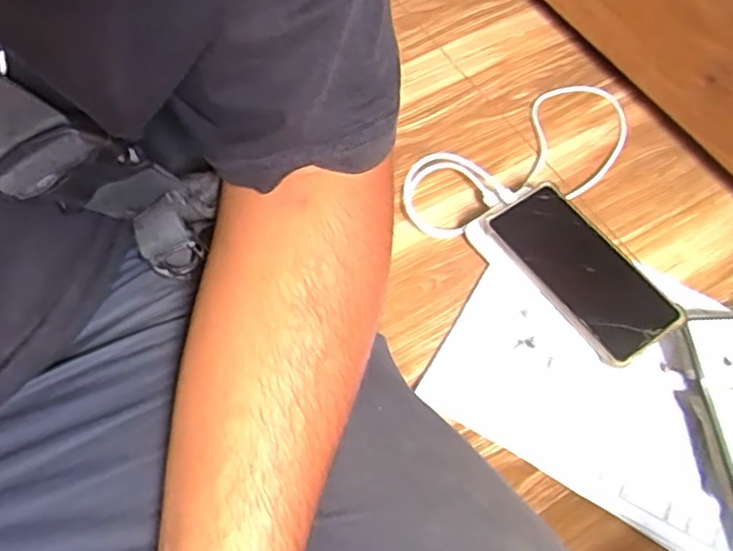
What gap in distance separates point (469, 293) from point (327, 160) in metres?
0.300

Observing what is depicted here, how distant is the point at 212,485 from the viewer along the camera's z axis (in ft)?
0.874

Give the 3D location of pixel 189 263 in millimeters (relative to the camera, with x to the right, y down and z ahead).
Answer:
(-99, -7, 366)

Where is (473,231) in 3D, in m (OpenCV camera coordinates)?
(0.096, -0.039, 0.580)

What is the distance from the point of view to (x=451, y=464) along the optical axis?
34.6cm

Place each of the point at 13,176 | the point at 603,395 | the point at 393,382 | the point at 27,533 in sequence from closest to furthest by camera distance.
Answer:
1. the point at 13,176
2. the point at 27,533
3. the point at 393,382
4. the point at 603,395

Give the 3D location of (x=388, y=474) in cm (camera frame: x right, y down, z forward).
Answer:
(1.1, 9.9, 32.4)

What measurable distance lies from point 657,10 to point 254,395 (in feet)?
1.836

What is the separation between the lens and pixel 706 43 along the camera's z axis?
0.556 meters

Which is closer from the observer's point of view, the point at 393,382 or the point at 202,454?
the point at 202,454

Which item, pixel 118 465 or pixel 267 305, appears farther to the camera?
pixel 118 465

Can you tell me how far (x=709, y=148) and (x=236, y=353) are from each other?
52.4 cm

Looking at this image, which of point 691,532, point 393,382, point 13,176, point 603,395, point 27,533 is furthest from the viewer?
point 603,395

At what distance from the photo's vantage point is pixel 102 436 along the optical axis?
333 mm

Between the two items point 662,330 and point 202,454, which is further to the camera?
point 662,330

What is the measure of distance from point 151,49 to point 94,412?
0.207 meters

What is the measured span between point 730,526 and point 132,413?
41.4cm

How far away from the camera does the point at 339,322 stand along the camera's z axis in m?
0.289

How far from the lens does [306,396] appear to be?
10.95 inches

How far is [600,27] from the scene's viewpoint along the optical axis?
0.674 metres

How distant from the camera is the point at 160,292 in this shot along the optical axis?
1.263ft

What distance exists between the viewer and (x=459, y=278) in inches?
22.47

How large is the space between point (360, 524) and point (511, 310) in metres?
0.296
